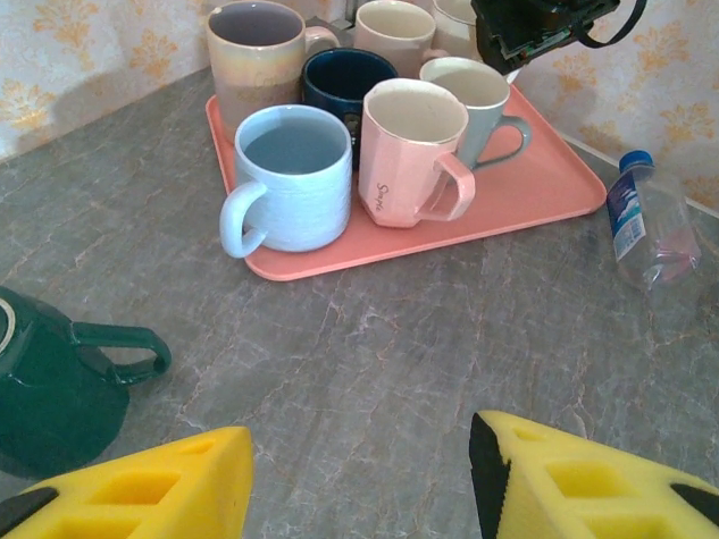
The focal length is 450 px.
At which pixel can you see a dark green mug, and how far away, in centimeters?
(53, 388), 22.6 centimeters

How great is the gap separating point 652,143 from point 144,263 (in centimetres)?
60.1

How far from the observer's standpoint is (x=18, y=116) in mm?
420

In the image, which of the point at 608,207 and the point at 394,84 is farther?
the point at 608,207

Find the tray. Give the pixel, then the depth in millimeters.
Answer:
[531,184], 480 millimeters

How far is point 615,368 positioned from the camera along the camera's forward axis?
362mm

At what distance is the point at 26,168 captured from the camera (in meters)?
0.423

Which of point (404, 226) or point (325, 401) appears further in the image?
point (404, 226)

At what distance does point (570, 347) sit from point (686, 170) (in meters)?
0.352

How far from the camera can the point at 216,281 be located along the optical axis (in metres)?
0.369

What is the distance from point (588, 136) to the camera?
60.7cm

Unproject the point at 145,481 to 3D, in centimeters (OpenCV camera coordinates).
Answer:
(-3.5, 3.5, 7.2)

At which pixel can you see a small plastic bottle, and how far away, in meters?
(644, 224), 0.391 meters

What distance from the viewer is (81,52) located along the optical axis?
1.422ft

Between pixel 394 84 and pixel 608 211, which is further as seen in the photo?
pixel 608 211

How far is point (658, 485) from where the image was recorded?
62mm

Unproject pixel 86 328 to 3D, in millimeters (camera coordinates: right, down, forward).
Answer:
(-154, 33, 248)

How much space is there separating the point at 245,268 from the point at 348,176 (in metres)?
0.117

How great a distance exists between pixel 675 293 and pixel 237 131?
16.39 inches

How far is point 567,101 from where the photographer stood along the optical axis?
0.598 m
